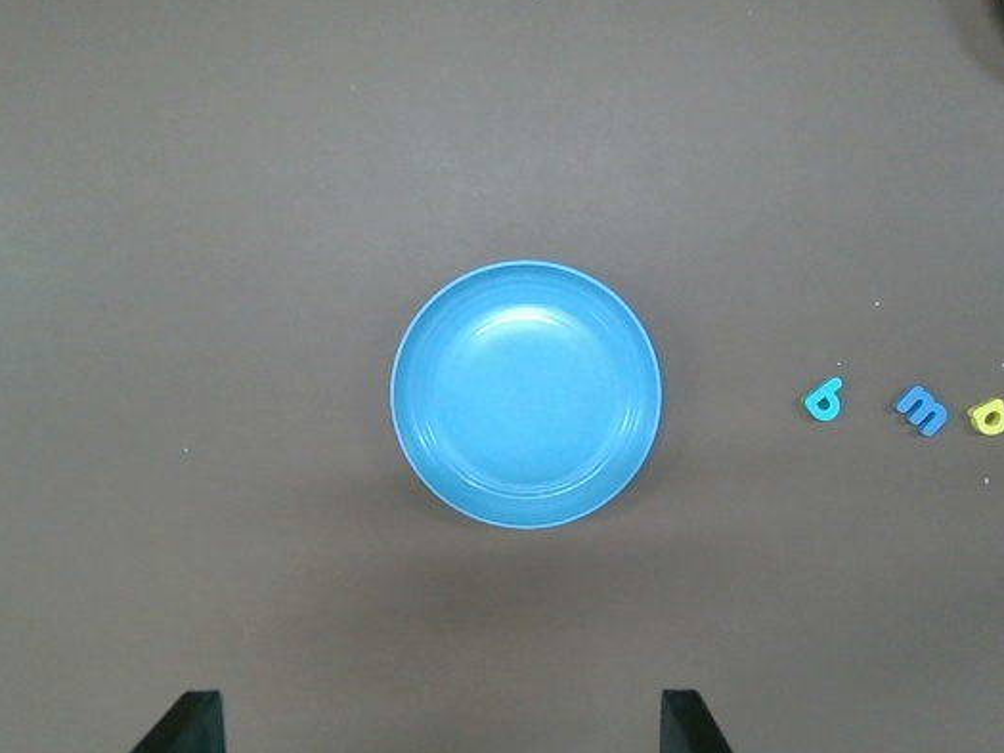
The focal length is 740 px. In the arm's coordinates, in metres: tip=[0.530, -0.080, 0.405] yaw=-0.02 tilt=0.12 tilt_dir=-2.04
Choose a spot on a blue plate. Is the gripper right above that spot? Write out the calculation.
Blue plate: at (526, 371)
Where the gripper would land: (505, 405)
Error right in the picture: about 0.015 m
Error up in the picture: about 0.025 m
Picture right, in the arm's axes = (cos(yaw), sin(yaw)) = (cos(-0.02), sin(-0.02)) = (1.000, -0.020)
Picture up, in the arm's axes = (-sin(yaw), cos(yaw)) = (0.020, 1.000)
Move = error right * picture right + error up * picture up = 0.015 * (1.000, -0.020) + 0.025 * (0.020, 1.000) = (0.015, 0.025) m
Goal = tip + move = (0.530, -0.080) + (0.015, 0.025) = (0.545, -0.055) m
Distance to move = sqrt(0.015^2 + 0.025^2) = 0.029 m
Lined up (within 0.02 m)? 0.029 >= 0.02, so no
